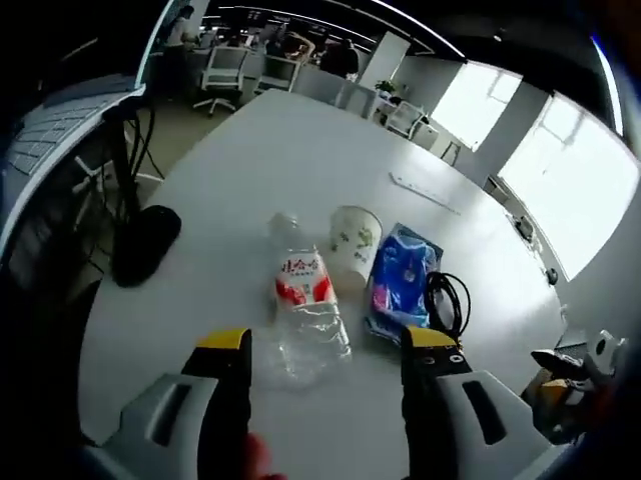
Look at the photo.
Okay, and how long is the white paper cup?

approximately 3.7in

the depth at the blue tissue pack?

approximately 11.0in

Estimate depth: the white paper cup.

approximately 8.6in

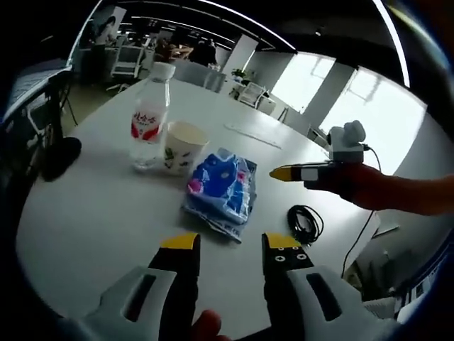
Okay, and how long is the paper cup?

approximately 3.6in

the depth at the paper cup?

approximately 8.8in

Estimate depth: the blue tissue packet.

approximately 9.0in

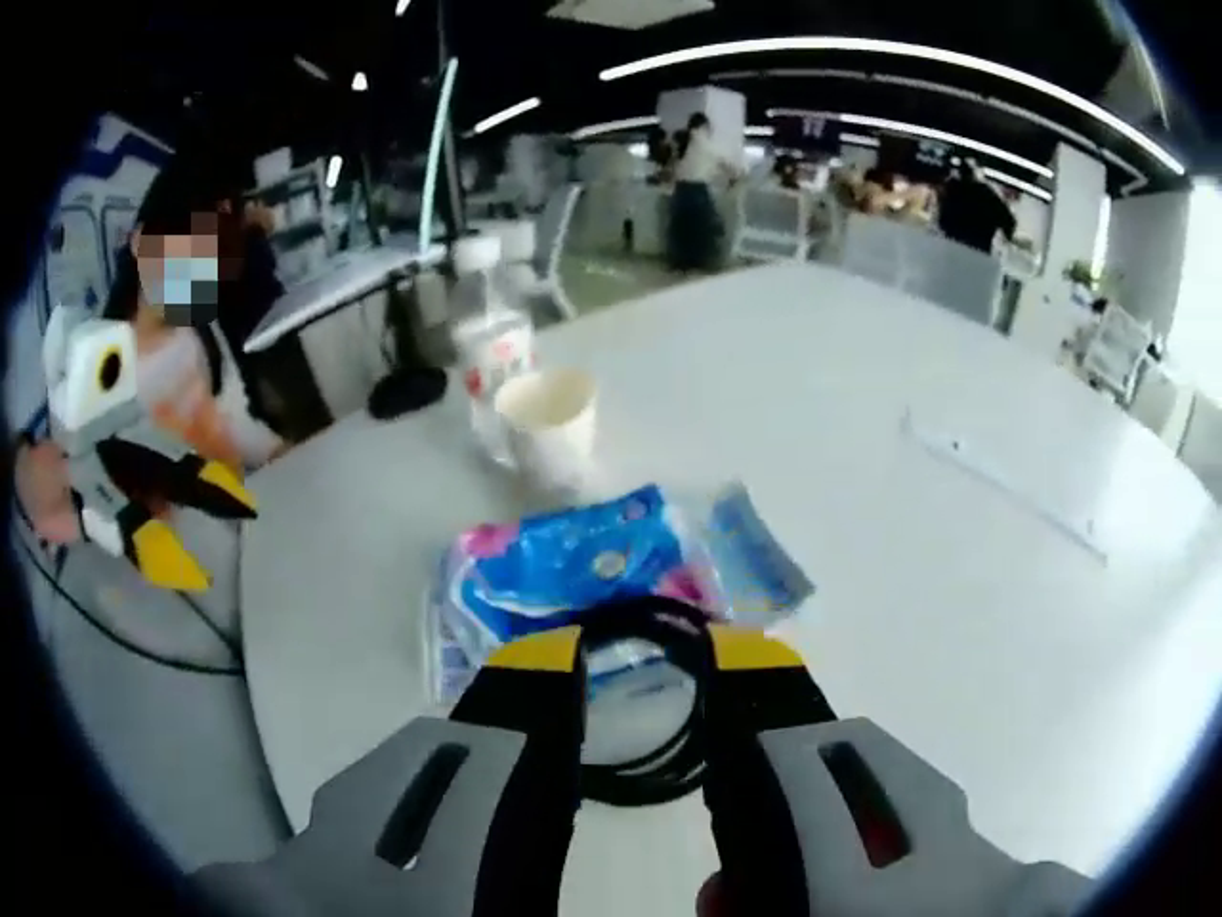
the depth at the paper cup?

approximately 10.6in

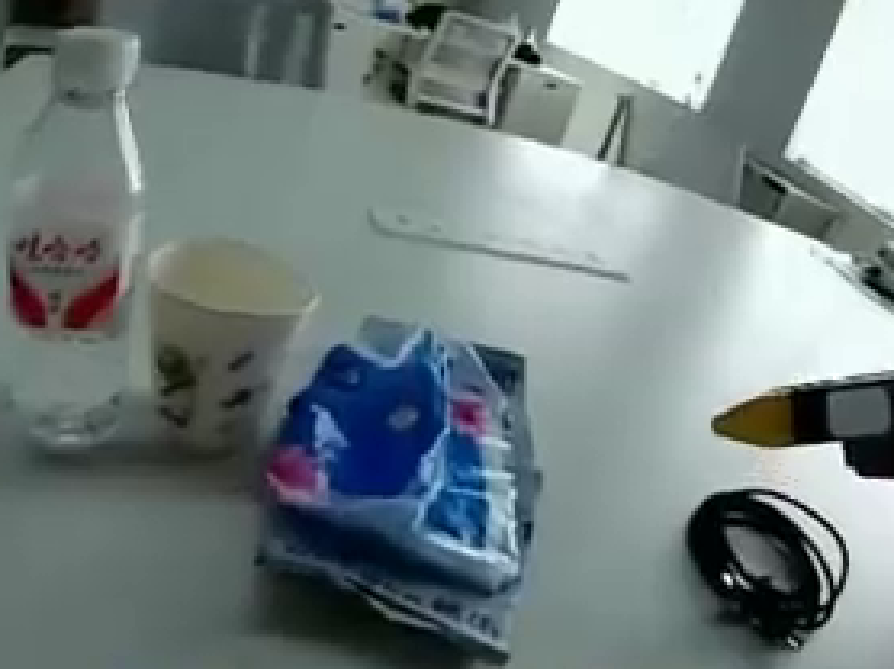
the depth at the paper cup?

approximately 11.0in

